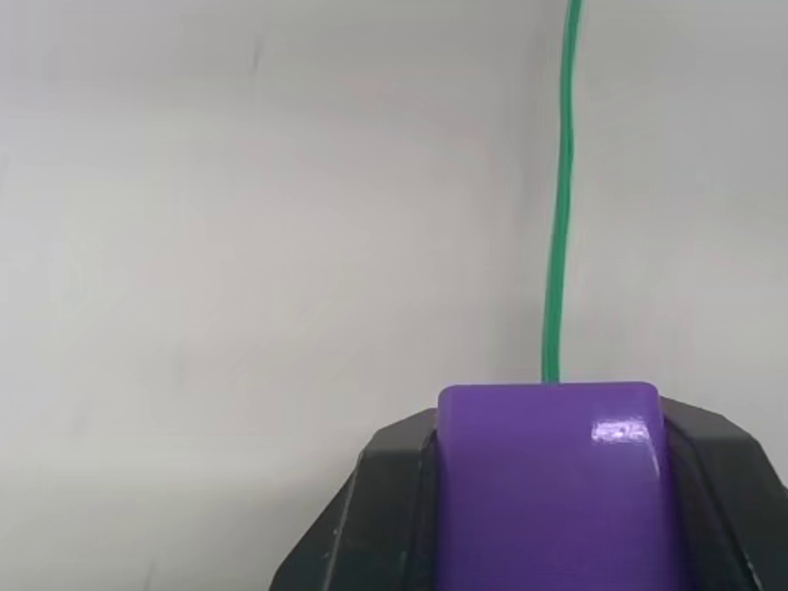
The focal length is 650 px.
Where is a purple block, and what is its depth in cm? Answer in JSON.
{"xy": [559, 540], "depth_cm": 7.4}
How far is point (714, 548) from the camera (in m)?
0.066
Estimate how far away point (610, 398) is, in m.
0.082
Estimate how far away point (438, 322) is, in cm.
11.3
